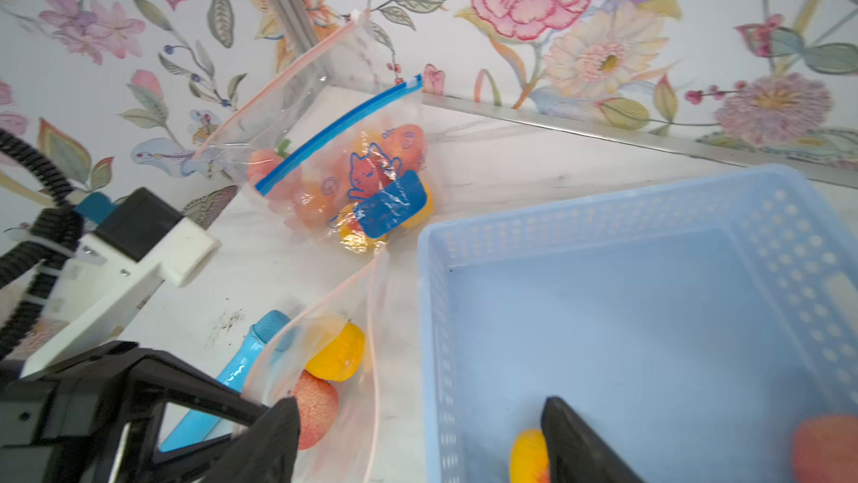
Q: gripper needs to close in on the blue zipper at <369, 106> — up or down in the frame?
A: up
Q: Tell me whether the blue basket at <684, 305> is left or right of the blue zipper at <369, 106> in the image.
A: right
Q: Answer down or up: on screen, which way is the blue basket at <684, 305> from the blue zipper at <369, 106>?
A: down
